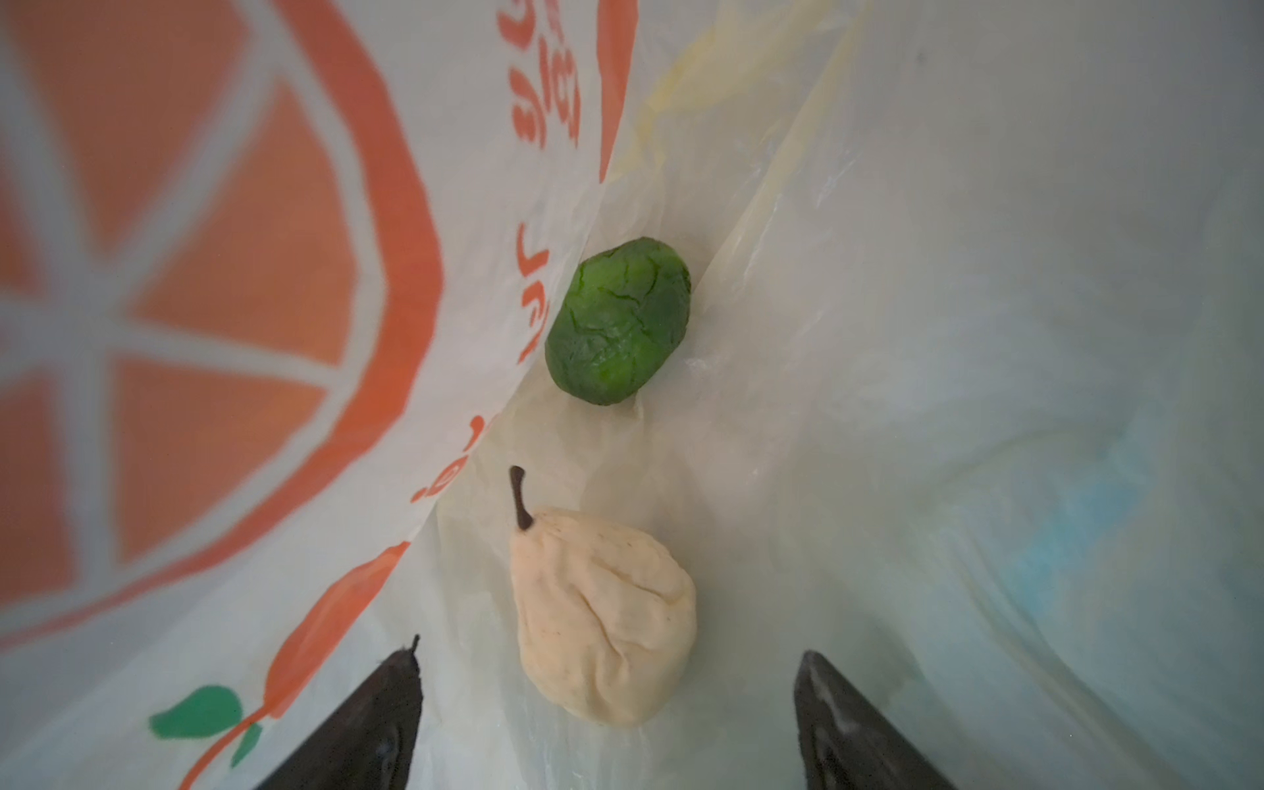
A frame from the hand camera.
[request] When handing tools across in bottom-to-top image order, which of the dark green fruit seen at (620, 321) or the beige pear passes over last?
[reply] the dark green fruit
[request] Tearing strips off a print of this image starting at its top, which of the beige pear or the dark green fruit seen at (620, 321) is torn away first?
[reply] the dark green fruit
